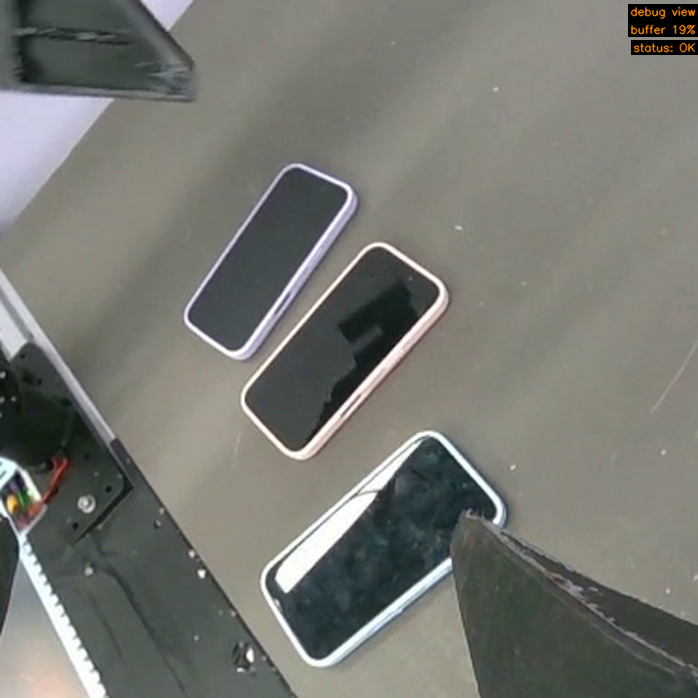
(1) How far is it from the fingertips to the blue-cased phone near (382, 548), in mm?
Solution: roughly 310 mm
